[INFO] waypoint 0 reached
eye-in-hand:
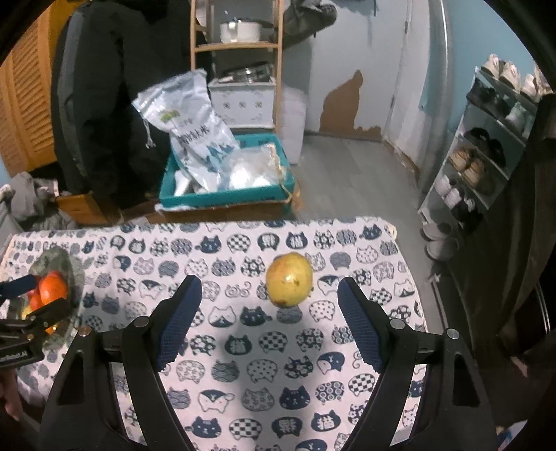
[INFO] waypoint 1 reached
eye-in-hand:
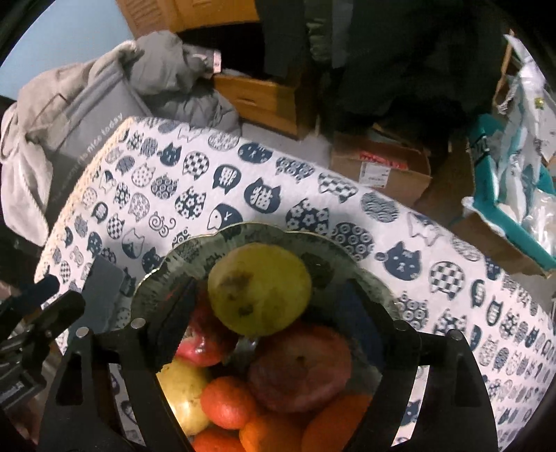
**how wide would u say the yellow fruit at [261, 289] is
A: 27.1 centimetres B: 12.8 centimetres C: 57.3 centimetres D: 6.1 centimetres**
D: 6.1 centimetres

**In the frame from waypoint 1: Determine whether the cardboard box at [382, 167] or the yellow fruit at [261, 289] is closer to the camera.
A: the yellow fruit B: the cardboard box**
A: the yellow fruit

